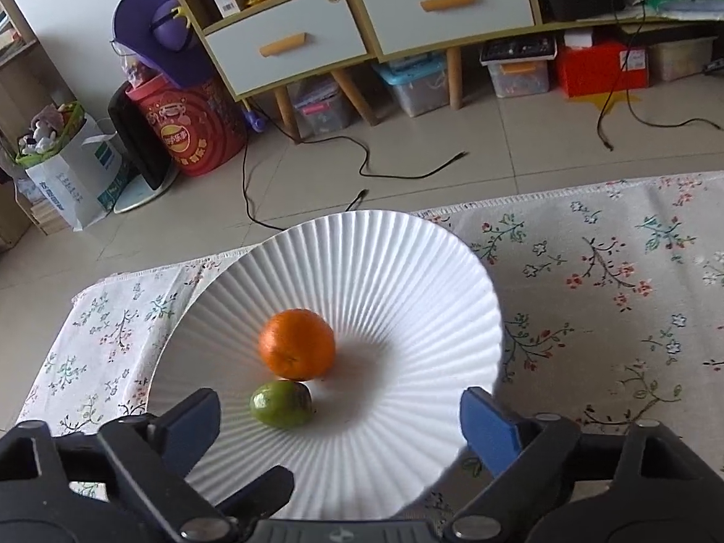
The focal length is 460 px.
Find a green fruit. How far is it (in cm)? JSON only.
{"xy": [280, 404], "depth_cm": 24.1}
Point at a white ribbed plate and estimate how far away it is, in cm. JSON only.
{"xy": [406, 298], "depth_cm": 26.0}
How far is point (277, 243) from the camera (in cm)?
31.5
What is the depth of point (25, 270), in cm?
153.3
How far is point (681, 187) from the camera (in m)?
0.258
